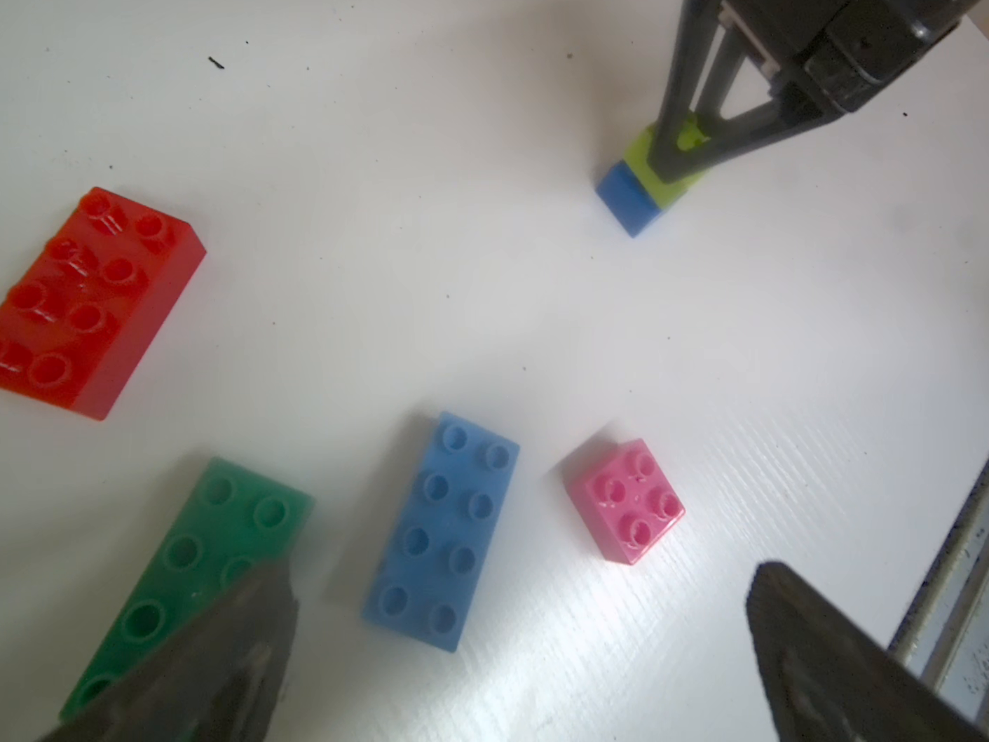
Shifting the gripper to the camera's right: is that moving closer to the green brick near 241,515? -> no
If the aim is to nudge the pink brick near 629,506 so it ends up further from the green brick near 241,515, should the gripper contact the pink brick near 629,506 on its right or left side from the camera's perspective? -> left
